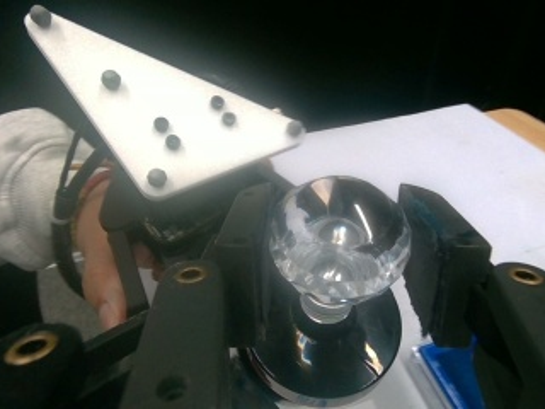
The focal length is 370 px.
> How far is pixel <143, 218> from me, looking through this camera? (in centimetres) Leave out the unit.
16.0
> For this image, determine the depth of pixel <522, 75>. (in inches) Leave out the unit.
48.8
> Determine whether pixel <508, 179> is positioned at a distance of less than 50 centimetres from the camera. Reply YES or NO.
YES
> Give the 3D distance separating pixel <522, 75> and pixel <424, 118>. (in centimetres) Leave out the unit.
104.1
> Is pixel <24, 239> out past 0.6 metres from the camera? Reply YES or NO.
NO
